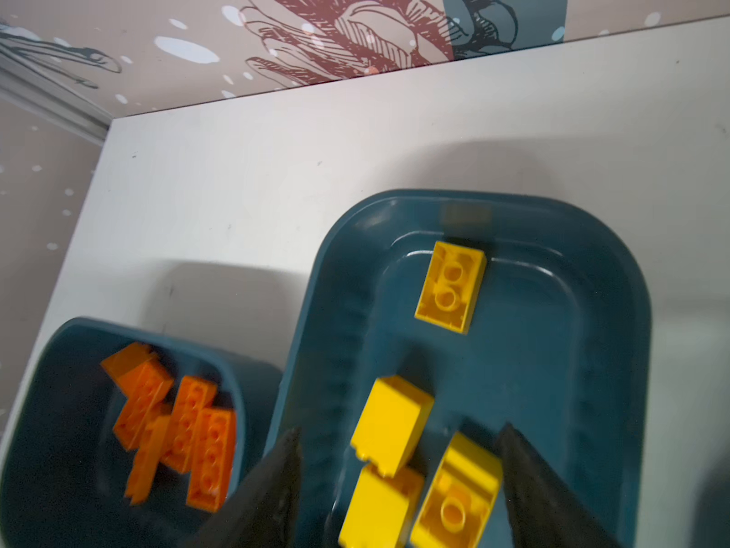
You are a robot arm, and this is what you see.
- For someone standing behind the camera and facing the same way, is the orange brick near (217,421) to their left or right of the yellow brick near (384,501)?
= left
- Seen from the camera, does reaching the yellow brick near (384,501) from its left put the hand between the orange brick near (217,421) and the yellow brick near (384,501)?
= yes
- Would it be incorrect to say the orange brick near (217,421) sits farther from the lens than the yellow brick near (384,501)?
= no
